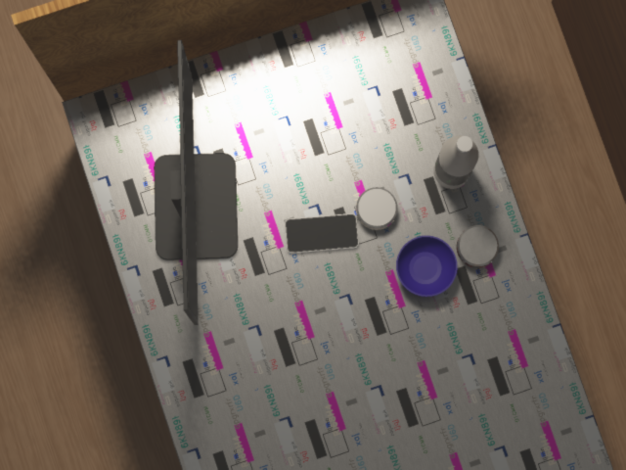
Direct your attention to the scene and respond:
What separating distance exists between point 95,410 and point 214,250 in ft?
2.595

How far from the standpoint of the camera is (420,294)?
11.789 feet

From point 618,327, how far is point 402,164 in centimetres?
89.9

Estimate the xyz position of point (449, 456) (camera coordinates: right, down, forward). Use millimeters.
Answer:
(277, 450, 3592)

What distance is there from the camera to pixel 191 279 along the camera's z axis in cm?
334.9

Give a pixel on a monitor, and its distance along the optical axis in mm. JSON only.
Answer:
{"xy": [199, 199], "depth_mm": 3652}

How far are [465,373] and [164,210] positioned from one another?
70.2 cm

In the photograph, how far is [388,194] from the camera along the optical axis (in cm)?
362.9

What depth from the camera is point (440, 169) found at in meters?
3.548

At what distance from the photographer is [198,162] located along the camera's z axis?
366.2cm

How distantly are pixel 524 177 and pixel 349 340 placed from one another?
2.966 feet

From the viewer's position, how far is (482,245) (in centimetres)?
361.5

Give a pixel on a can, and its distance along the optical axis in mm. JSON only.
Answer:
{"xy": [477, 246], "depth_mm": 3615}

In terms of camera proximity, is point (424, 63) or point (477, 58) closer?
point (424, 63)

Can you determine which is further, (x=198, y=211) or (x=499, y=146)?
(x=499, y=146)

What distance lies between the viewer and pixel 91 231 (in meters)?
4.306

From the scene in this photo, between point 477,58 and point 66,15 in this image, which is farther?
point 477,58

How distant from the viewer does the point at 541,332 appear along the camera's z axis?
362.7 cm

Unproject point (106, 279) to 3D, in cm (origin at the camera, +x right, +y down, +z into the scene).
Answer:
(-50.1, 10.8, 429.0)
